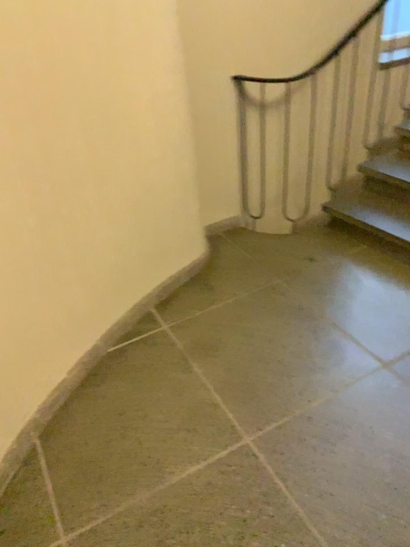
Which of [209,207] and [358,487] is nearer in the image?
[358,487]

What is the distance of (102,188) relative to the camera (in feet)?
5.92

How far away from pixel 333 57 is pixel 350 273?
4.26 feet

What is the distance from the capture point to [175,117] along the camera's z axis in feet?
6.63

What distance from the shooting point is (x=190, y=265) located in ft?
8.00

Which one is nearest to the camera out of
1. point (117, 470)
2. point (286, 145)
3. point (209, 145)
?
point (117, 470)

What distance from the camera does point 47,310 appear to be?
1.66 meters

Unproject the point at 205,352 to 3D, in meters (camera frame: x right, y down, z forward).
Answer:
(0.00, 0.38, 2.02)

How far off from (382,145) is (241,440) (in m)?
2.52

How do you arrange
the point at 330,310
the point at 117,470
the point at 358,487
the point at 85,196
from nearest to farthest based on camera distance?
the point at 358,487 < the point at 117,470 < the point at 85,196 < the point at 330,310

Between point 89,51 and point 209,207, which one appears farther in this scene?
point 209,207

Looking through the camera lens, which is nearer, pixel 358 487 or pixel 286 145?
pixel 358 487

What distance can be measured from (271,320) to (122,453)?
3.02ft

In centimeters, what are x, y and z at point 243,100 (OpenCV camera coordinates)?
(22, -94, 254)

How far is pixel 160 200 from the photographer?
6.95ft

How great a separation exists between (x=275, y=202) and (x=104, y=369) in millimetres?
1596

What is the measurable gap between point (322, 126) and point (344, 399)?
184cm

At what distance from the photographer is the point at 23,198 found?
57.8 inches

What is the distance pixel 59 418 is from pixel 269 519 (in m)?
0.87

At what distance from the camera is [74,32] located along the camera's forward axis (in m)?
1.51

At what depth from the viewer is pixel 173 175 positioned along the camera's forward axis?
213 centimetres

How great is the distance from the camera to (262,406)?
68.8 inches

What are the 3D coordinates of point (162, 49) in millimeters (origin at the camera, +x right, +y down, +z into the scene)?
(-171, -893, 1841)
